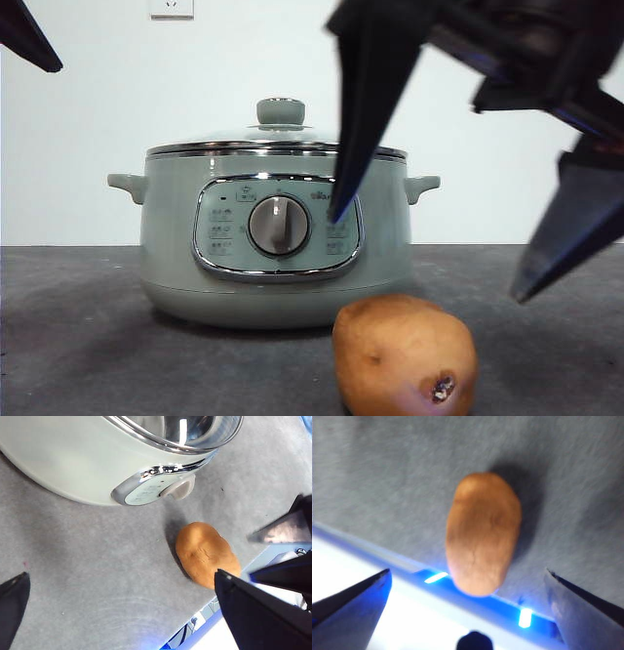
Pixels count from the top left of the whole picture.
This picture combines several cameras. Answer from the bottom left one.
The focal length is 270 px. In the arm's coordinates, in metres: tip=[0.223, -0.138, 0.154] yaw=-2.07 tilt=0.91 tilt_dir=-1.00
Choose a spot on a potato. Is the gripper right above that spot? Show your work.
Potato: at (207, 554)
Going straight down, the gripper lands at: (37, 609)
Offset right in the image: about 0.187 m
Offset up in the image: about 0.070 m
Image right, in the arm's axes = (cos(yaw), sin(yaw)) = (cos(-2.07), sin(-2.07)) = (-0.479, -0.878)
Image up, in the arm's axes = (-sin(yaw), cos(yaw)) = (0.878, -0.479)
Move = offset right * image right + offset up * image up = 0.187 * (-0.479, -0.878) + 0.070 * (0.878, -0.479) = (-0.028, -0.198) m
Goal = tip + move = (0.223, -0.138) + (-0.028, -0.198) = (0.195, -0.336) m
Length of the move = sqrt((-0.028)^2 + (-0.198)^2) = 0.200 m
Lined up (within 0.02 m)? 0.200 >= 0.02, so no
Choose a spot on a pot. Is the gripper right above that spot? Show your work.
Pot: at (76, 451)
Going straight down, the gripper lands at: (37, 609)
Offset right in the image: about -0.011 m (measured in the arm's xy plane; from this camera angle, the point appears right of the landing spot)
Offset up in the image: about 0.103 m
Image right, in the arm's axes = (cos(yaw), sin(yaw)) = (cos(-2.07), sin(-2.07)) = (-0.479, -0.878)
Image up, in the arm's axes = (-sin(yaw), cos(yaw)) = (0.878, -0.479)
Move = offset right * image right + offset up * image up = -0.011 * (-0.479, -0.878) + 0.103 * (0.878, -0.479) = (0.096, -0.040) m
Goal = tip + move = (0.223, -0.138) + (0.096, -0.040) = (0.319, -0.178) m
Length of the move = sqrt(0.096^2 + (-0.040)^2) = 0.104 m
Lined up (within 0.02 m)? 0.104 >= 0.02, so no
